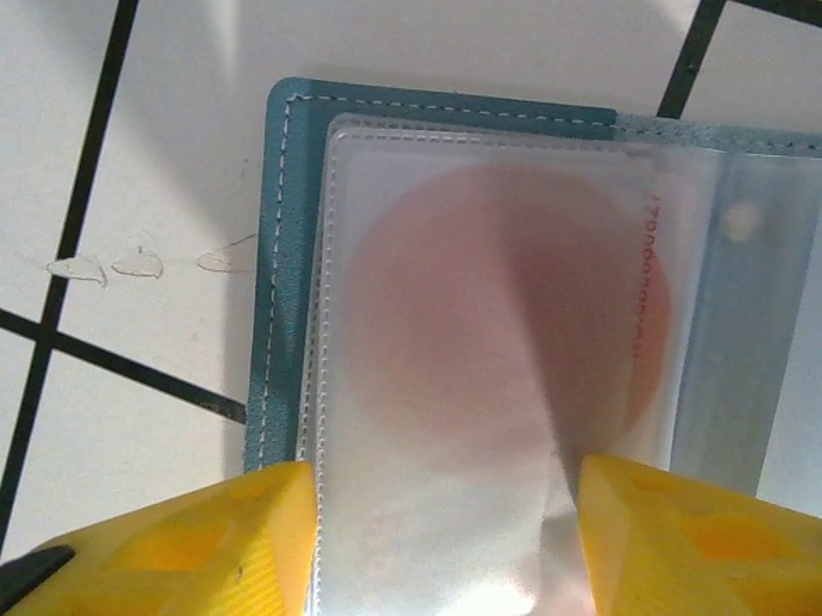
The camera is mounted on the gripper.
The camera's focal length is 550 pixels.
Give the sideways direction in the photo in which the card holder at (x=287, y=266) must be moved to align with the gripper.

Right

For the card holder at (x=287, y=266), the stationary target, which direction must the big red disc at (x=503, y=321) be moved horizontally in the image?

Left

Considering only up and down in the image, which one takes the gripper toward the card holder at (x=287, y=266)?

Up

